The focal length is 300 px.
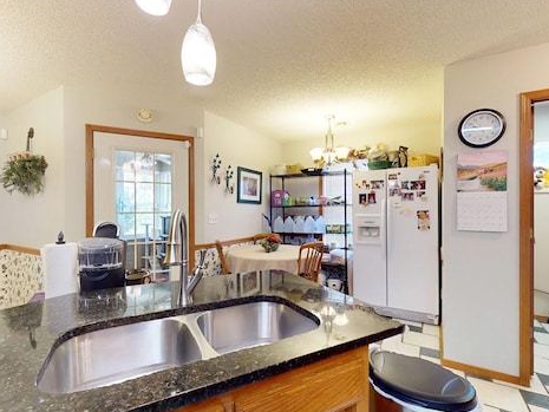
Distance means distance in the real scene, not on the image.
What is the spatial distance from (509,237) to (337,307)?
1.69m

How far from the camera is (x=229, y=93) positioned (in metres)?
2.85

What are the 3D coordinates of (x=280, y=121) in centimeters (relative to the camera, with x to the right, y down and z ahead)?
(7, -103, 371)

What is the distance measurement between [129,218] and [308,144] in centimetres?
280

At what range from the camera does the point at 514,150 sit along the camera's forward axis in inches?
82.3

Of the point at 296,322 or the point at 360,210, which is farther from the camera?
the point at 360,210

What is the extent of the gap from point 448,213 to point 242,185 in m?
2.38

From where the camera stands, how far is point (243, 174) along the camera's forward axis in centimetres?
395

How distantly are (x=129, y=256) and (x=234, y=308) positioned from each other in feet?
6.55

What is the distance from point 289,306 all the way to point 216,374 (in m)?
0.57

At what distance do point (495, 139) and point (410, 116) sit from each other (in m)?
1.53

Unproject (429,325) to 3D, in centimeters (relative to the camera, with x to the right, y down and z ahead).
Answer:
(158, 122, 312)

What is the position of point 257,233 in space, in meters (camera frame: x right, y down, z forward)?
(-0.23, 0.39, 4.30)

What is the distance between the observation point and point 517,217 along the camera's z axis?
2077mm

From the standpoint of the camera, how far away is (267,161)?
4.52 m

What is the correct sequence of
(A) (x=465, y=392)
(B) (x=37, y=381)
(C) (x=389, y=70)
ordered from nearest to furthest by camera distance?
1. (B) (x=37, y=381)
2. (A) (x=465, y=392)
3. (C) (x=389, y=70)

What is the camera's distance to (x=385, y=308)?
11.0 ft

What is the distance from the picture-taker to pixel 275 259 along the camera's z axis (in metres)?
2.95

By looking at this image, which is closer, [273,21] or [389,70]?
[273,21]

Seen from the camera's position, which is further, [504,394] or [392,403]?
[504,394]

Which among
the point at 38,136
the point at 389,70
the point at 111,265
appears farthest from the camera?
the point at 38,136

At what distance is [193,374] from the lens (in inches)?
26.9

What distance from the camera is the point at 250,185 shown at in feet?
13.5
